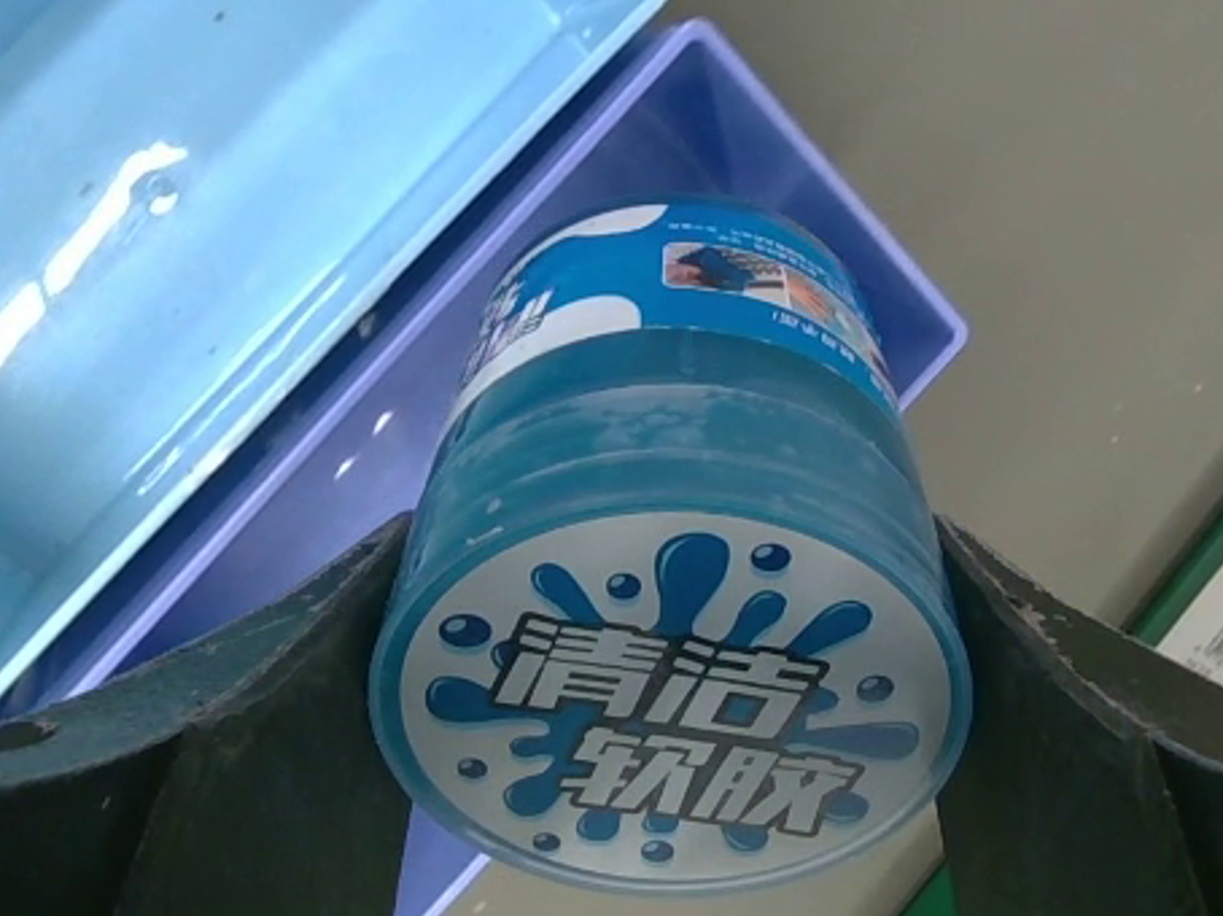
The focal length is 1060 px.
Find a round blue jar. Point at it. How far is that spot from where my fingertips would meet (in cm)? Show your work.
Where the fingertips would meet: at (678, 540), depth ≈ 14.9 cm
Round blue jar: at (672, 672), depth ≈ 10.4 cm
Forward = object depth − fingertip depth = 10.4 − 14.9 = -4.5 cm
Right of the fingertips ≈ 0.0 cm
Down from the fingertips ≈ 0.7 cm
Straight-line distance = √(forward² + right² + down²) = √((-4.5)² + 0.0² + 0.7²) = 4.6 cm
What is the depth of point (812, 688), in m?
0.106
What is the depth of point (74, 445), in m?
0.212
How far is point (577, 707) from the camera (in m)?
0.107
